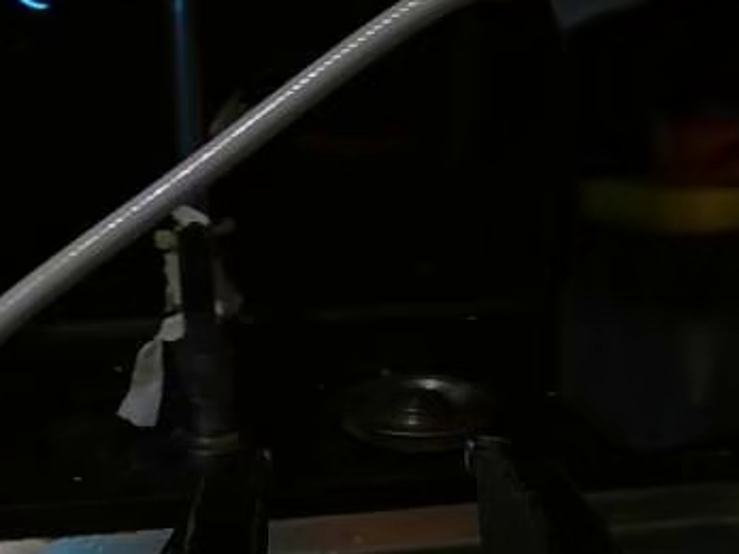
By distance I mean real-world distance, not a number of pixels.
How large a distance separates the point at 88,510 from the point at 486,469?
0.995 ft

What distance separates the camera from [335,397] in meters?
0.431

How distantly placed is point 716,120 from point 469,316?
0.489 feet

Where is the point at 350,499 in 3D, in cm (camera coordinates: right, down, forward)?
(-0.9, 9.8, 37.3)

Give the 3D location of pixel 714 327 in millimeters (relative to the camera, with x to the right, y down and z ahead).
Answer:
(151, 22, 388)

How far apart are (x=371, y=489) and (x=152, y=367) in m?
0.112

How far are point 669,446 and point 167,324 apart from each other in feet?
0.775

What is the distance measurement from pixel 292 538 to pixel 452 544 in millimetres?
69

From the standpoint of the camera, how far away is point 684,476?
390mm

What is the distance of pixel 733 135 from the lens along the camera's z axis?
37.1 cm

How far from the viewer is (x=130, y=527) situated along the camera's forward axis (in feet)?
1.175

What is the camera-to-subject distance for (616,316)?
0.405 metres

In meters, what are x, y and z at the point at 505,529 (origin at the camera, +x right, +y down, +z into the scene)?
(0.015, 0.028, 0.095)

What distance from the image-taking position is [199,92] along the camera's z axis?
0.357 metres

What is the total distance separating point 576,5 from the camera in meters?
0.276

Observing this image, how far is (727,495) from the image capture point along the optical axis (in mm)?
384

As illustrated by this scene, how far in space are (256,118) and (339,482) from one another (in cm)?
18.4

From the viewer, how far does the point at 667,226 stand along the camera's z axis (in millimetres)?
381
